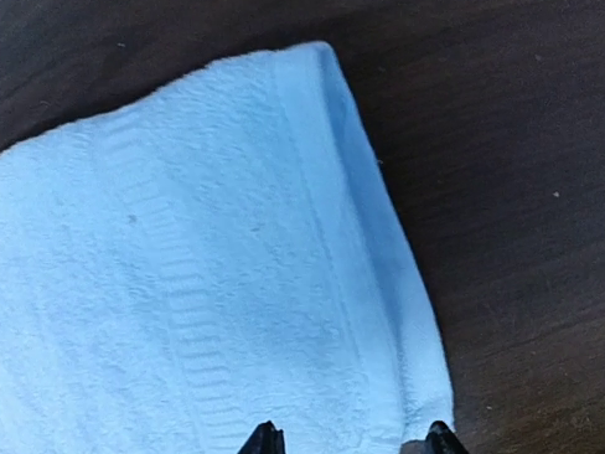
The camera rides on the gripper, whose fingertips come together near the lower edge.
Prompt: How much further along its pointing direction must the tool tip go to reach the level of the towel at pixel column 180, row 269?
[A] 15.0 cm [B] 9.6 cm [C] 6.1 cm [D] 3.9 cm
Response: [C]

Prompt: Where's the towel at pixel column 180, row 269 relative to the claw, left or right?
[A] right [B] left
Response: [B]

